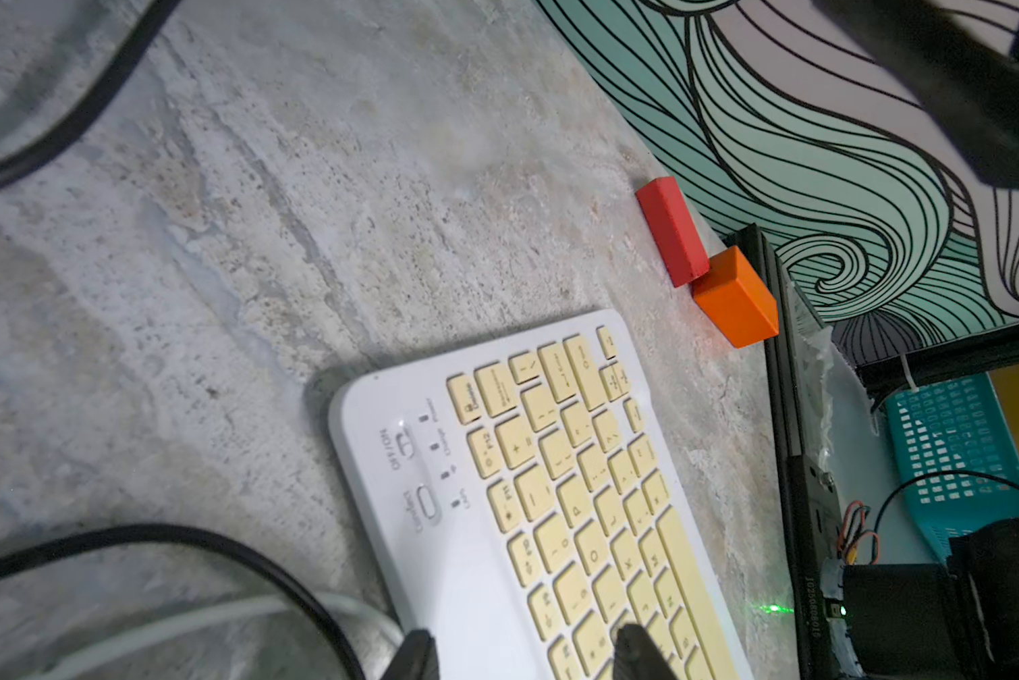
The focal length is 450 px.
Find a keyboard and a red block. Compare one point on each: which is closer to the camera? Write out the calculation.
Keyboard: pixel (451, 579), depth ≈ 12.4 cm
Red block: pixel (671, 228), depth ≈ 26.8 cm
Comparison: 12.4 < 26.8
Answer: keyboard
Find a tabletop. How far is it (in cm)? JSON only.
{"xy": [235, 221], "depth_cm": 11.6}
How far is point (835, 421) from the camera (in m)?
0.439
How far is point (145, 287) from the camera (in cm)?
10.0
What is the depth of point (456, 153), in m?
0.178
